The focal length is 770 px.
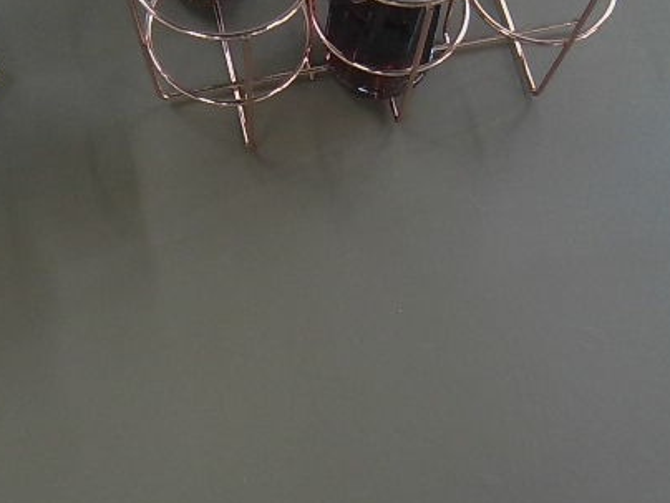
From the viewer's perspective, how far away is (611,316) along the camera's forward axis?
0.431 meters

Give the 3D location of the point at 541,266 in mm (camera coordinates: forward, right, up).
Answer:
(438, 118, -9)

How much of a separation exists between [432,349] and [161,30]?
0.810ft

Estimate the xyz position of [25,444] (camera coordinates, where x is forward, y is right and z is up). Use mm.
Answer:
(387, -156, -97)

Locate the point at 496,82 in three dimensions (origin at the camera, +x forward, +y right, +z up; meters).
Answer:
(0.475, 0.099, 0.103)

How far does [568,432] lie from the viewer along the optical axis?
40.8 centimetres

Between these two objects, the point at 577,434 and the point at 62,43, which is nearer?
the point at 577,434

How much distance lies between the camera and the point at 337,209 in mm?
440

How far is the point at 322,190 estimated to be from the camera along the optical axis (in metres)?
0.444

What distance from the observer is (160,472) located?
1.271ft

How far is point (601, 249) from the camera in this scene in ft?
1.456

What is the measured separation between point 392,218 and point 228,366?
124mm

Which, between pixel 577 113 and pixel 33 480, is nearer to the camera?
pixel 33 480

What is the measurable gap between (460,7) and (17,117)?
273mm

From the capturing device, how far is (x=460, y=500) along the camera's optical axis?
0.393 metres

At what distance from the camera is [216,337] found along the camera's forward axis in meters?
0.412

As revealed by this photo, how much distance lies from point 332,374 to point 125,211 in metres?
0.146

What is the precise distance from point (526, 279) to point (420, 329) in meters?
0.069

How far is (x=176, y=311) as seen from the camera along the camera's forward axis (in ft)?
1.361

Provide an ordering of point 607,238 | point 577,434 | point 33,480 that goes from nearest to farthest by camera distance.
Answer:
point 33,480 → point 577,434 → point 607,238

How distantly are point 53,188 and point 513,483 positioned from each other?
296mm

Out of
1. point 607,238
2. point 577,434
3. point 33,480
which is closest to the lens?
point 33,480
